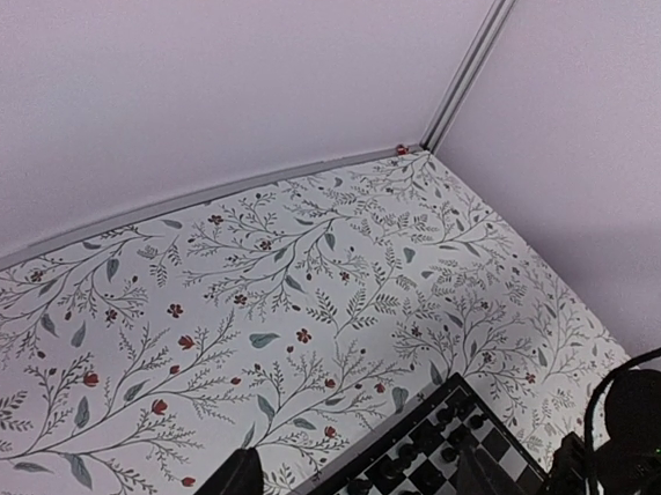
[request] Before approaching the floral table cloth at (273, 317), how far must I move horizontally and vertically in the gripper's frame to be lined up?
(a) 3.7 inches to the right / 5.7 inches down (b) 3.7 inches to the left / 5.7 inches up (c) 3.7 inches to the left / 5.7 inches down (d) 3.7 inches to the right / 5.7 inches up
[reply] c
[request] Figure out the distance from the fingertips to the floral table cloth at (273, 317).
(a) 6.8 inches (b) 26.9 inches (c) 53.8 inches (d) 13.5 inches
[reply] d
